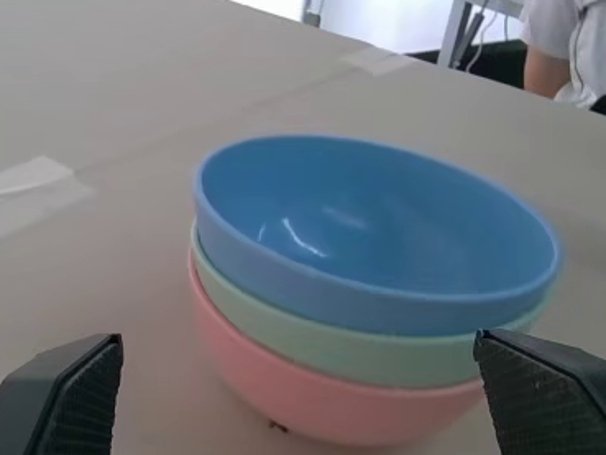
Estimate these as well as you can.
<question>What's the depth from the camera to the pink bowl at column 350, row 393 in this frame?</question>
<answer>20.2 cm.</answer>
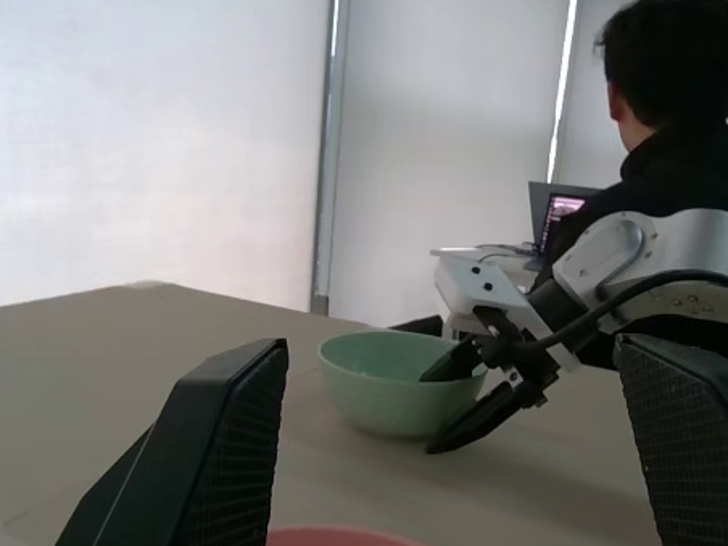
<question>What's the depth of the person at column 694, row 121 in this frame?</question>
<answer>92.1 cm.</answer>
